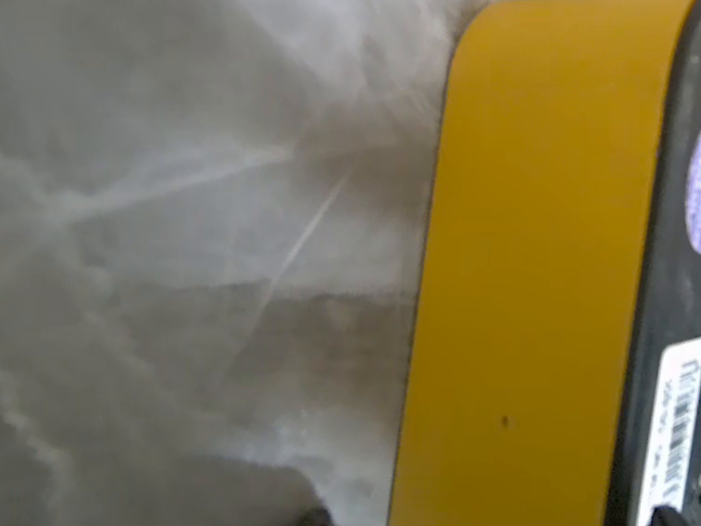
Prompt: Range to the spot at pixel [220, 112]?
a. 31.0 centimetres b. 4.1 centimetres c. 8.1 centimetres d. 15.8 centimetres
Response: c

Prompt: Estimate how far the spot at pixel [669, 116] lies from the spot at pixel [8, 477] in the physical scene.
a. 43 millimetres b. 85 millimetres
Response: b

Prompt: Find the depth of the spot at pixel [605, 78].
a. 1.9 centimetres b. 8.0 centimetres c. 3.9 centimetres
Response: b

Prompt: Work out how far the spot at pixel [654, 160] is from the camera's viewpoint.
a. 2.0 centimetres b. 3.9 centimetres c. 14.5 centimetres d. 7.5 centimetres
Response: d

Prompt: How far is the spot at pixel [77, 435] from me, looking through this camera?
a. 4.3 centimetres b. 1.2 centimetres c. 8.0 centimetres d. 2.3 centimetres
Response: c

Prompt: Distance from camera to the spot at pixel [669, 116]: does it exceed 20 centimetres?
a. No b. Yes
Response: a

